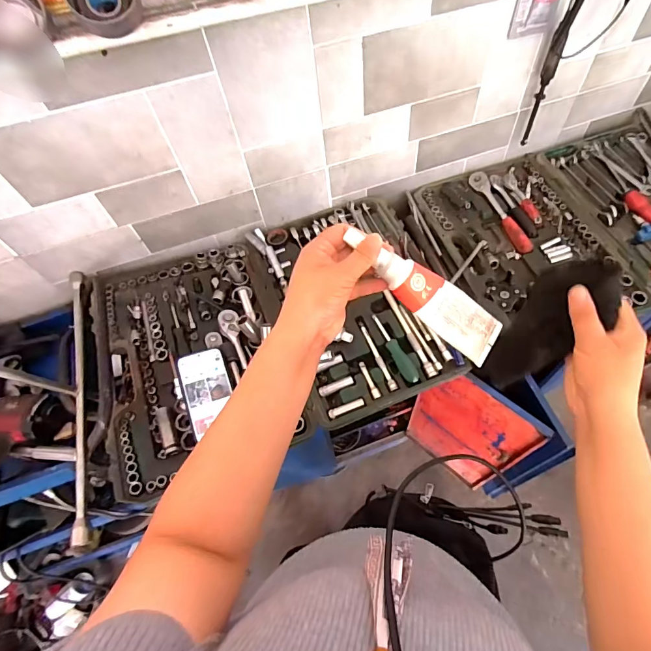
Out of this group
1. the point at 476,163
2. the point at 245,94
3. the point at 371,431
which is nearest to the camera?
the point at 245,94

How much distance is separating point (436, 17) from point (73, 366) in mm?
873

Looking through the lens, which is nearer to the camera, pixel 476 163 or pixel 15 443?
pixel 15 443

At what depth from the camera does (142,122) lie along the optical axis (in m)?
0.632

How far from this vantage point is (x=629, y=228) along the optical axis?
2.630 feet

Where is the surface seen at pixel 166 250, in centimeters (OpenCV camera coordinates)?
(-32.7, -15.4, 84.7)

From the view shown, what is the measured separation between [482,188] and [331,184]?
36.2 centimetres

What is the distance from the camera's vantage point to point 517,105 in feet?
2.743

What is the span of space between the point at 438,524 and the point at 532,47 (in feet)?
2.841

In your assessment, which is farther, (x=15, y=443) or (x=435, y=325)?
(x=15, y=443)

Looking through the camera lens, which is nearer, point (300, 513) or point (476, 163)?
point (476, 163)

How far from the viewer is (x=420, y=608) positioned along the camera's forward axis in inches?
10.56

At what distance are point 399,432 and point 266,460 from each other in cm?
102.5

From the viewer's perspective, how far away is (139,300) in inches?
31.58

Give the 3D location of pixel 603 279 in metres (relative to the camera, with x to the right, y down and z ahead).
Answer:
(0.257, -0.042, 0.348)

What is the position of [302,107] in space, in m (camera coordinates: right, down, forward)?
(-0.037, -0.384, 0.713)

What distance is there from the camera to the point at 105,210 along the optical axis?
73.7 cm

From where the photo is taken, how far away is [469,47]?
71.4 centimetres

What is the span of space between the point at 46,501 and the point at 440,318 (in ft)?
2.611

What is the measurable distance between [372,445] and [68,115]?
1.111m

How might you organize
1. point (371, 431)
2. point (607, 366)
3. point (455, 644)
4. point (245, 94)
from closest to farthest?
point (455, 644) → point (607, 366) → point (245, 94) → point (371, 431)

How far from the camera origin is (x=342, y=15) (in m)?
0.609

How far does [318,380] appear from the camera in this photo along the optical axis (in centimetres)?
70.9
